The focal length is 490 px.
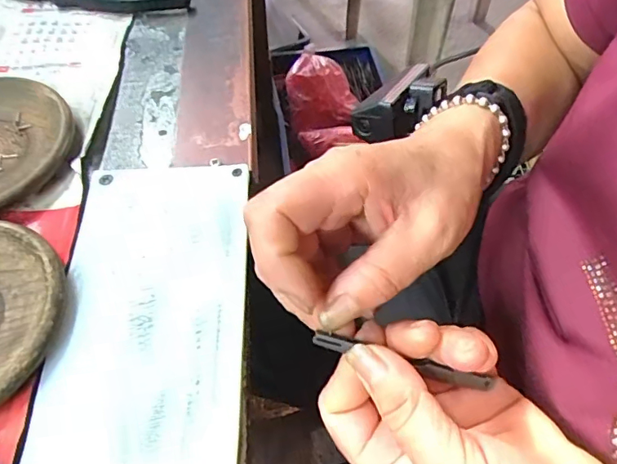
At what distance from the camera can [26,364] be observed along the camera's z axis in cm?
22.3

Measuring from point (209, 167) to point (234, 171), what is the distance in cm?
1.7

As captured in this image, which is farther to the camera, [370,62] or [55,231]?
[370,62]

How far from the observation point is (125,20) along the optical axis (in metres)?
0.387

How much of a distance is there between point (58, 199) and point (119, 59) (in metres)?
0.134

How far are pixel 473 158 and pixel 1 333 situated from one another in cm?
24.3

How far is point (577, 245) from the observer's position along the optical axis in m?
0.260

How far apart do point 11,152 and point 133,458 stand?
8.25 inches

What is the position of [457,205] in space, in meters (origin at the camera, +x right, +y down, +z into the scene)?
(0.063, -0.011, 0.207)

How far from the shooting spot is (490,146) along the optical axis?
244 mm

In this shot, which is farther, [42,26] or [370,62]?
[370,62]

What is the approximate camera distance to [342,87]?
3.634 feet

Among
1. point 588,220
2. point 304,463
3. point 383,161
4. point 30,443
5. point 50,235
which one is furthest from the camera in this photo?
point 304,463

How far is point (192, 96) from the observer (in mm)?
336

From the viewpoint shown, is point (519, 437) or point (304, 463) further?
point (304, 463)

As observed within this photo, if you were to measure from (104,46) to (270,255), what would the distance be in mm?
284

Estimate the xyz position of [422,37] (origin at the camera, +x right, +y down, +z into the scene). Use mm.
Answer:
(250, -425, 1074)

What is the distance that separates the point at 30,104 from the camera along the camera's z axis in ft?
1.066

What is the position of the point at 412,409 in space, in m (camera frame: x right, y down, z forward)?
(0.038, 0.066, 0.183)

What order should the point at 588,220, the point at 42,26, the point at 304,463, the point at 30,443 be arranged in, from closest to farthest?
the point at 30,443 < the point at 588,220 < the point at 42,26 < the point at 304,463

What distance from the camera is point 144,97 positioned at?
345mm

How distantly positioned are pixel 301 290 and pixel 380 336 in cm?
4.9

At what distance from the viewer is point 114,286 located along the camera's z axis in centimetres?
25.5
